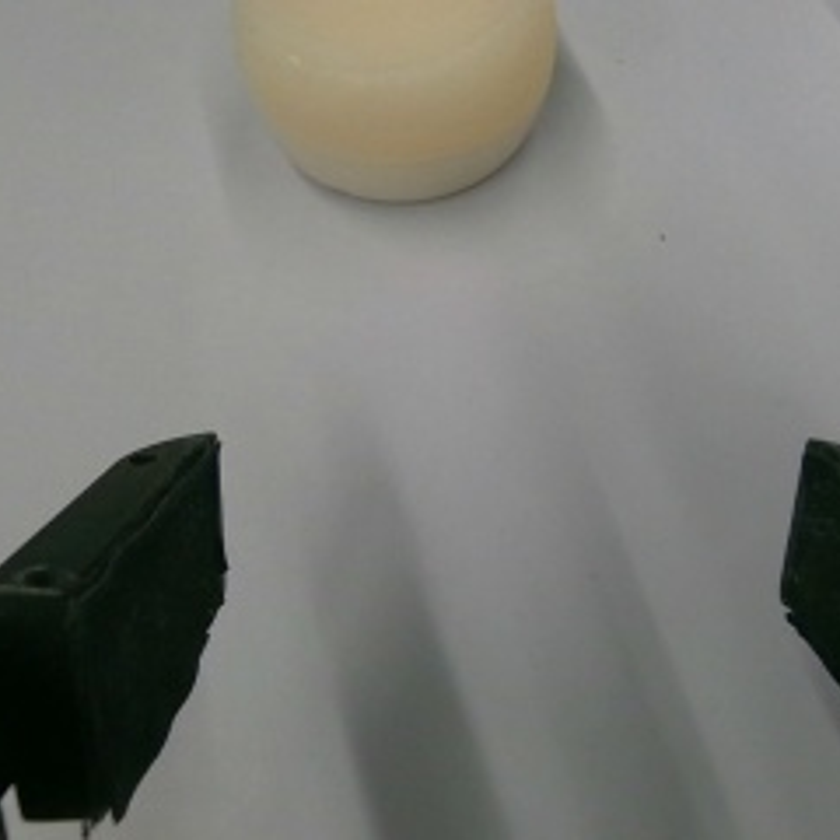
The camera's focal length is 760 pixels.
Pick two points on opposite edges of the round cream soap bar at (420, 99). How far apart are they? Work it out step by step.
True size ≈ 5.6 cm
Opposite edges: (257, 99), (540, 99)
Size in pixels = 540 - 257 = 283 px
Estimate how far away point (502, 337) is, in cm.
15.4
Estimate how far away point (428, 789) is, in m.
0.123
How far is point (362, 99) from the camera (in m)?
0.138
